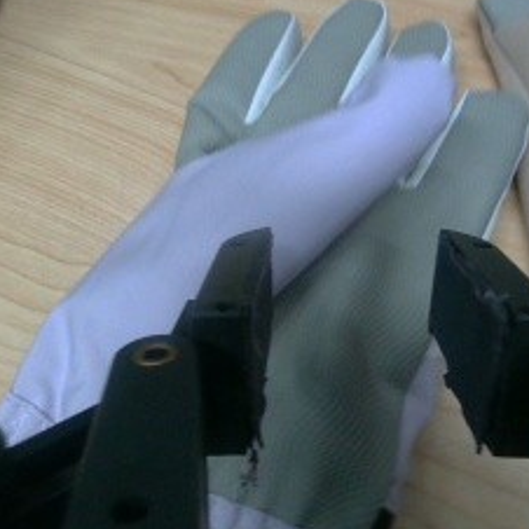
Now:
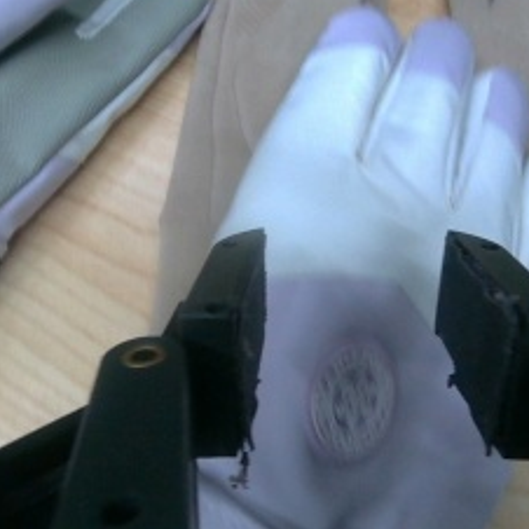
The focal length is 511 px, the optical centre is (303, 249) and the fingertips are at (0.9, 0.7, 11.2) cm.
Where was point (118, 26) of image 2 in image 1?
[448, 167]
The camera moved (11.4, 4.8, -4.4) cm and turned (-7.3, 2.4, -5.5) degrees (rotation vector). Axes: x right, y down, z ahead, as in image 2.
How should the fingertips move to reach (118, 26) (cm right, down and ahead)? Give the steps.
In image 1: (448, 167)
Lens distortion: small
Corrected for the turn = (448, 167) rotated by (7.3, -2.4, 5.5) degrees = (439, 114)
Parallax in x = 439 - 118 = 321 px
Pixels from centre = 439 - 303 = 136 px
Depth = (focal length * move right - pixels from centre * move ahead) / parallax = (511 * 11.4 - 136 * (-4.4)) / 321 = (5825.4 - (-598.4)) / 321 = 6423.8 / 321 = 20.0 cm
Right of the camera = (x - centre x) * depth / focal length = (118 - 303) * 20.0 / 511 = -7.2 cm
Down from the camera = (y - centre y) * depth / focal length = (26 - 249) * 20.0 / 511 = -8.7 cm
From the fingertips = (right, down, depth) - fingertips = (-7.2, -8.7, 20.0) - (0.9, 0.7, 11.2) = (-8.1, -9.4, 8.8) cm
Is that point where the fingertips would close? no
